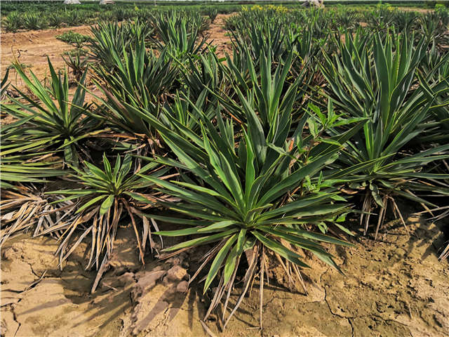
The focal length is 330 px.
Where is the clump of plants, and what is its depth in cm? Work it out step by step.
Pixel: (74, 38)
Edge pixels: (56, 36), (88, 41)
Size in pixels = sqrt((88 - 56)^2 + (41 - 36)^2) = 32 px
True size ≈ 39.0 cm
Distance = focal length * true size / size in pixels = 330 * 39.0 / 32 = 402.2 cm
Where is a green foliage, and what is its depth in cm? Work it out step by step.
Pixel: (103, 206)
Edge pixels: (59, 262), (130, 156)
Size in pixels = sqrt((130 - 59)^2 + (262 - 156)^2) = 128 px
True size ≈ 51.9 cm
Distance = focal length * true size / size in pixels = 330 * 51.9 / 128 = 133.8 cm
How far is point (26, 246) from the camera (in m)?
1.305
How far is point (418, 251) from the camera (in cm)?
123.0
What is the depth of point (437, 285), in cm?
114.2
